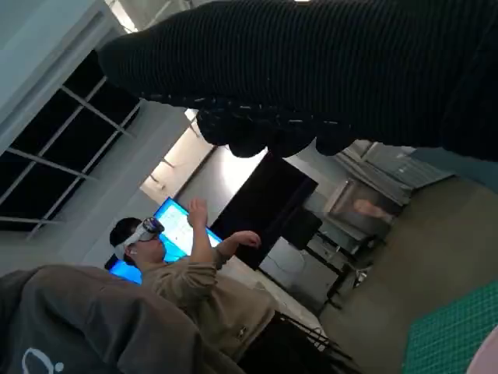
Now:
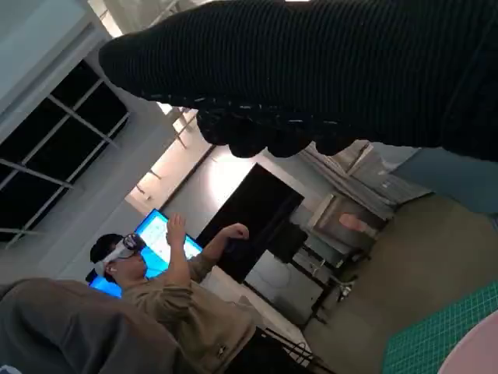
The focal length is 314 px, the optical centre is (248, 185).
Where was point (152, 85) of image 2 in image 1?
on the gripper
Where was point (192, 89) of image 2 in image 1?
on the gripper
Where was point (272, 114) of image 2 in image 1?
on the gripper
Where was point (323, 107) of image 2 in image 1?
on the gripper
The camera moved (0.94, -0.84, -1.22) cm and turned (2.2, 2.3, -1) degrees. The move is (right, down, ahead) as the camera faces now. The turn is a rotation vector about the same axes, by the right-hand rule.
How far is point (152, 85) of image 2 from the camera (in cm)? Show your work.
Same point in image 1: it moves with the camera, so can't triangulate
Estimated depth ≈ 7.8 cm
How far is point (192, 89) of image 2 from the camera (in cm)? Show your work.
Same point in image 1: it moves with the camera, so can't triangulate
Estimated depth ≈ 7.3 cm
